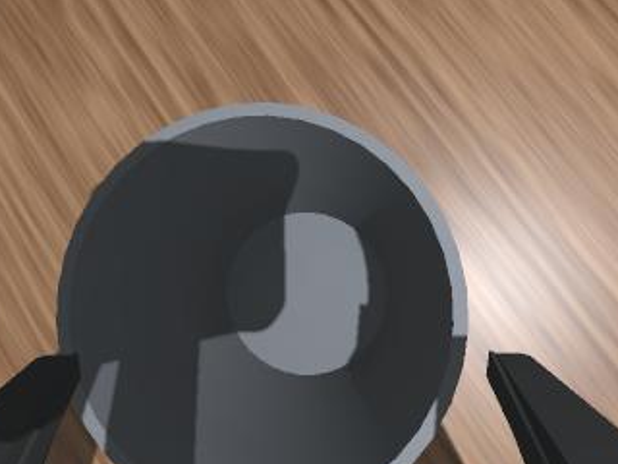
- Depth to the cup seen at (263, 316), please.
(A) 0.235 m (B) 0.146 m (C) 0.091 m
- A
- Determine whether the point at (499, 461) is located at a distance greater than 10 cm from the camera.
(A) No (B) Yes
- B
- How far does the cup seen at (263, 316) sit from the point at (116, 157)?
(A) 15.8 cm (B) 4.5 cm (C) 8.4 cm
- C
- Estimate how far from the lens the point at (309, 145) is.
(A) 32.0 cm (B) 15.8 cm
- B
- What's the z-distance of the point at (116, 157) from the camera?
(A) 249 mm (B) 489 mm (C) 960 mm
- A
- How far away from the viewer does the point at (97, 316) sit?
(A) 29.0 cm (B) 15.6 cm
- B
